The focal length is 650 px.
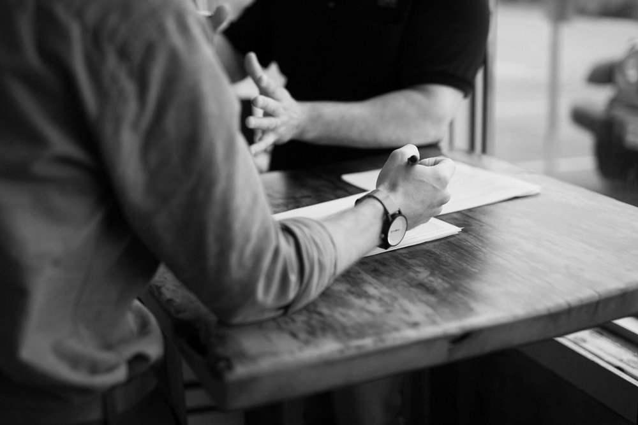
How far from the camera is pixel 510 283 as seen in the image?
3.07ft

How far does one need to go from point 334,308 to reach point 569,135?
4.92m

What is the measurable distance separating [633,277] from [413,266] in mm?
320

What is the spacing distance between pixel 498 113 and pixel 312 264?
263 inches

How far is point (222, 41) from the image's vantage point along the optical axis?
2.09 metres

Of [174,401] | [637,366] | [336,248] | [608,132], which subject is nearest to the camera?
[336,248]

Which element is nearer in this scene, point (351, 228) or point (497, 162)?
point (351, 228)

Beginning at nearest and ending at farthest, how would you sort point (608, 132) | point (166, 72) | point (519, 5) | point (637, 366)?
1. point (166, 72)
2. point (637, 366)
3. point (608, 132)
4. point (519, 5)

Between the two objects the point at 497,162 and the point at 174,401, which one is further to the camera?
the point at 497,162

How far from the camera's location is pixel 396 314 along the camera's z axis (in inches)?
33.6

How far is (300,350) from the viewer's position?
2.53ft

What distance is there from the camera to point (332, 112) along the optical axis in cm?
160

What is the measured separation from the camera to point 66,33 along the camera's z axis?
2.14 ft

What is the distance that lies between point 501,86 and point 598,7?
598 cm

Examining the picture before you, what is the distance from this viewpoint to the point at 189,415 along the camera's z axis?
177 cm

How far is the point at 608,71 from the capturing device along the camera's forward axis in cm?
212

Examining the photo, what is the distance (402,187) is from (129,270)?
442 mm

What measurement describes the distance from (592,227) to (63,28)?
3.01ft

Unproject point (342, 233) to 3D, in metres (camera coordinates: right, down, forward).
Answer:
(0.03, 0.03, 0.90)

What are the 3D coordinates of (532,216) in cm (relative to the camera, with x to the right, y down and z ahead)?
(40, 1, 121)

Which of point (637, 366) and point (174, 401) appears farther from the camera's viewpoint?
point (637, 366)

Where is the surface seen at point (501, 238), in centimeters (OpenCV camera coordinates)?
(31, 4, 111)

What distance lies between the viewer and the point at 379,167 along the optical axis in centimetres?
159
